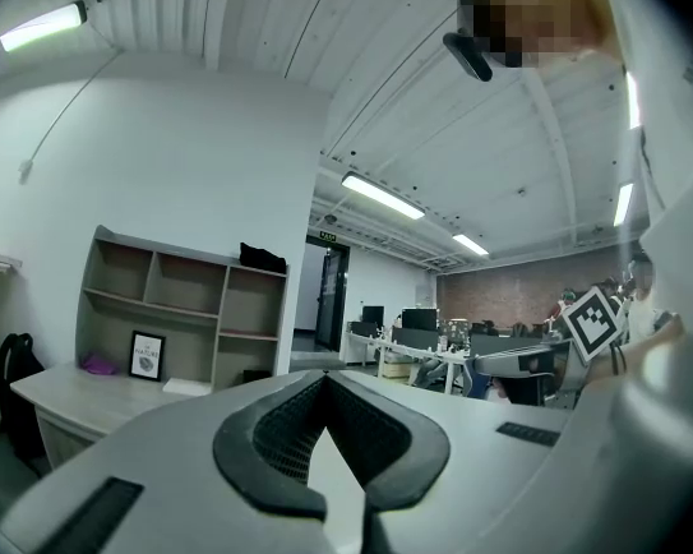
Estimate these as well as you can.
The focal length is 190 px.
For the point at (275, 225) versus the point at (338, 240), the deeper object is the point at (338, 240).
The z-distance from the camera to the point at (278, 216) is 93 centimetres.
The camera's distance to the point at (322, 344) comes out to 420 centimetres.
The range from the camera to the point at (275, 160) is 94 centimetres.
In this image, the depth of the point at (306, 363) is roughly 336 centimetres.
